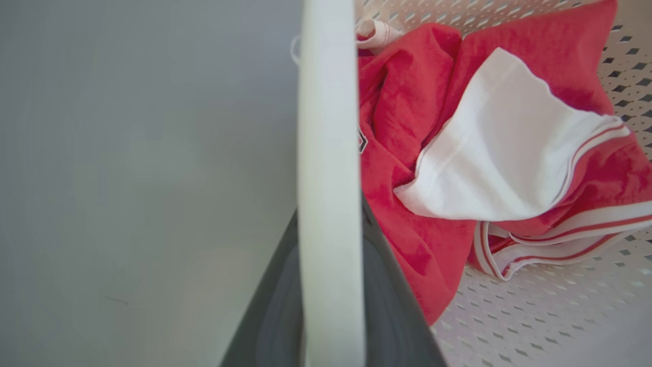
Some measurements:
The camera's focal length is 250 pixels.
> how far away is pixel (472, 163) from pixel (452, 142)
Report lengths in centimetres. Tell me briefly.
Around 1.7 cm, point to point.
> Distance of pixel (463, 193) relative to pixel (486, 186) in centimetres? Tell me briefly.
Roughly 1.4 cm.
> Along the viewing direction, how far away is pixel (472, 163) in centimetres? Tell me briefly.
13.1 cm.
